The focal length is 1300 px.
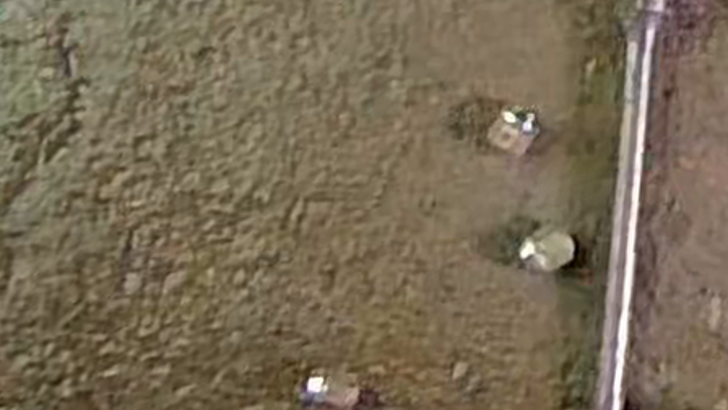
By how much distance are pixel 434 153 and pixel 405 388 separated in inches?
4.90

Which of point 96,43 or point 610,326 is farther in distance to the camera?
point 96,43

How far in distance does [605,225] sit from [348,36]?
0.174 m

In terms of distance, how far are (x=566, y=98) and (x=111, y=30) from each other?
257 millimetres

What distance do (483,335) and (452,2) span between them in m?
0.179

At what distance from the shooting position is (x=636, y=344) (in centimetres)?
65.9

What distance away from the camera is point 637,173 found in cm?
64.7

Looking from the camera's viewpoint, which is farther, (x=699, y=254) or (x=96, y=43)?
(x=96, y=43)

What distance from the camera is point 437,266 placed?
0.694 metres

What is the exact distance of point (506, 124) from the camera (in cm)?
67.0

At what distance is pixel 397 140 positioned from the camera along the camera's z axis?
697 millimetres

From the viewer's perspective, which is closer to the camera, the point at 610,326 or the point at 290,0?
the point at 610,326

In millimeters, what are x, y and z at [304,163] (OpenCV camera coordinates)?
(-31, -23, 709)

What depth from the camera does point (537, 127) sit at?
0.675 meters

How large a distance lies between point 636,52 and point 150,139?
0.271 metres

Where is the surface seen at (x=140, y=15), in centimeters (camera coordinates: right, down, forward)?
(-12.2, -10.5, 73.1)

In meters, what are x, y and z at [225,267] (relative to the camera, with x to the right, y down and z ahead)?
(-0.074, 0.033, 0.717)

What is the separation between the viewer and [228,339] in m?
0.715

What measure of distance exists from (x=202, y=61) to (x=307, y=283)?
13.6 cm

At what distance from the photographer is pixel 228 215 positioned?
71.8 centimetres

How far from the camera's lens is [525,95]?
682 mm
